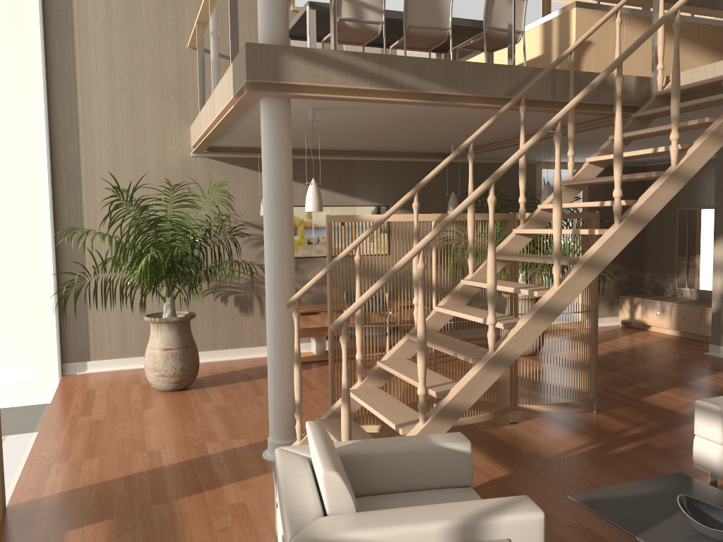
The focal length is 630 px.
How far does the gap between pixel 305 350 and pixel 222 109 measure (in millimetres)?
3688

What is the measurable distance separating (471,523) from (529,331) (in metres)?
1.51

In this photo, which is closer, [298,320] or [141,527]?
[141,527]

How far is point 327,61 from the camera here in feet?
13.2

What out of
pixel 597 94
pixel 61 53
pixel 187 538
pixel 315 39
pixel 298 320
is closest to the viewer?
pixel 187 538

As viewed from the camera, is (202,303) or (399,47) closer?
(399,47)

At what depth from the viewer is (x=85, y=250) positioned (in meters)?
6.78

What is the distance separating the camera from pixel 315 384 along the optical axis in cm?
620

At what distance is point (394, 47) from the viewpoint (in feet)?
18.3

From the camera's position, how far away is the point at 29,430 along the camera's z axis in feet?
15.0

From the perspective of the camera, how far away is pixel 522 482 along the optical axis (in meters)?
3.80

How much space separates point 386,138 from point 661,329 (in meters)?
4.92

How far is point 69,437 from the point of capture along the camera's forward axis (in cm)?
475

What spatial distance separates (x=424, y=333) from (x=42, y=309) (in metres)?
3.92

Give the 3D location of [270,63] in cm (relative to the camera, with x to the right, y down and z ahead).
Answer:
(-56, -129, 390)

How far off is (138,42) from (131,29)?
14cm

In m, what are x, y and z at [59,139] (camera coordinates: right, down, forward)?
(-3.19, -1.39, 6.62)

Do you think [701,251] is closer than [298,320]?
No

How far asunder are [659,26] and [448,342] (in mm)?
2209

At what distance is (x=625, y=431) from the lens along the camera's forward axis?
468 cm

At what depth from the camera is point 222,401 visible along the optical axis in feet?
18.5

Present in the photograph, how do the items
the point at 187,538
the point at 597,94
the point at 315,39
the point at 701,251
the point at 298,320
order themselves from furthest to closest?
the point at 701,251, the point at 315,39, the point at 597,94, the point at 298,320, the point at 187,538

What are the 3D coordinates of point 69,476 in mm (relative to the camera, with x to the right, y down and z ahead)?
(-1862, 1313, 3994)
